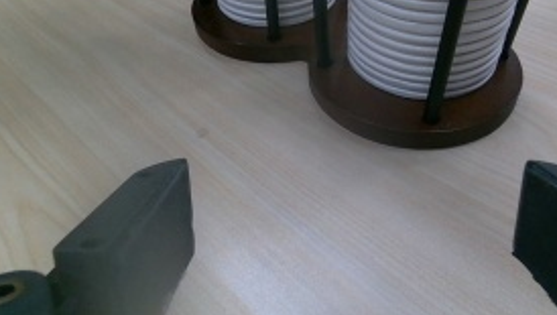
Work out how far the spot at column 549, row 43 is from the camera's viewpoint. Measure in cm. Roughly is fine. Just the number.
24

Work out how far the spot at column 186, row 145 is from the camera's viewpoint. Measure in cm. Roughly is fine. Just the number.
21

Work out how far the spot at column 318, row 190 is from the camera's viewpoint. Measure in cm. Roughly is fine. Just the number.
18

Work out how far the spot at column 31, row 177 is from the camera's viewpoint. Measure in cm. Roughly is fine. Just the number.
21

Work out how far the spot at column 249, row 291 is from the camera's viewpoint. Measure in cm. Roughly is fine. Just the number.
16

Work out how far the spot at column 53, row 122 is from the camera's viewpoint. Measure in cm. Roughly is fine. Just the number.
23

